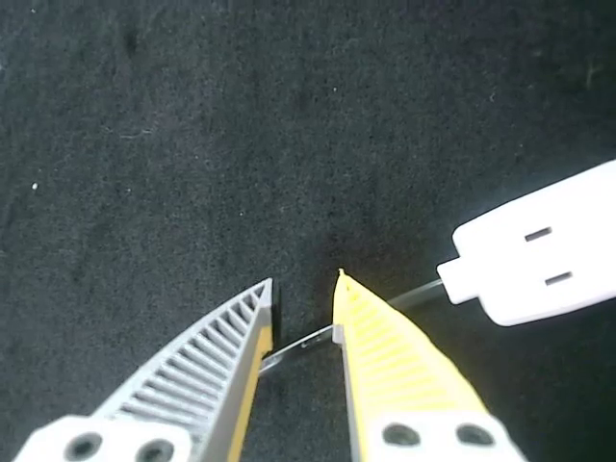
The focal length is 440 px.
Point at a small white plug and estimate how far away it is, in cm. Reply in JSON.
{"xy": [537, 259], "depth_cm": 10.9}
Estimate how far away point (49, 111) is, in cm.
15.6
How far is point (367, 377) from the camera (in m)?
0.089
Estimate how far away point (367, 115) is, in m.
0.132
